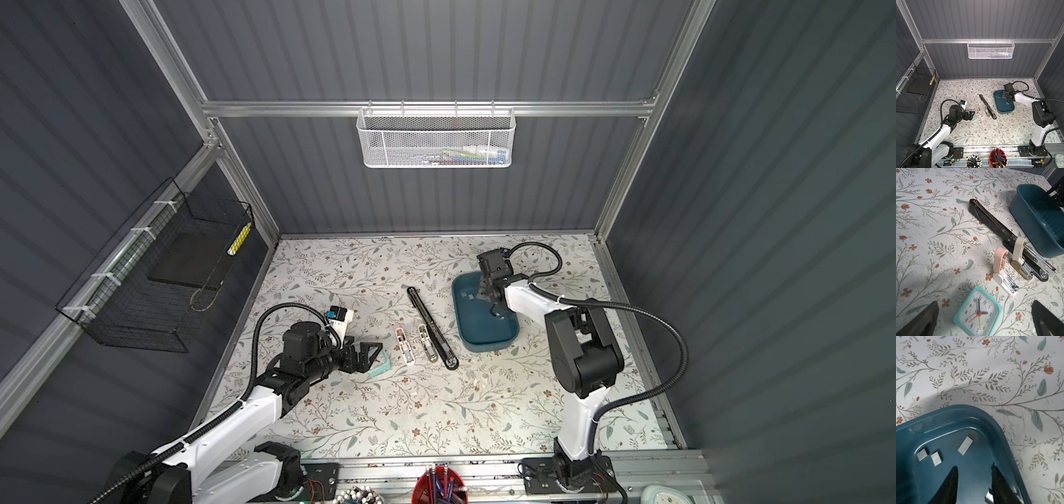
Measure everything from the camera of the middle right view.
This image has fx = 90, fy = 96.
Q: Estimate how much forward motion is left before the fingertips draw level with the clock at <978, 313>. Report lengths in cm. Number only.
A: 3.2
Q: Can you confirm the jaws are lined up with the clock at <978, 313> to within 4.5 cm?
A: No.
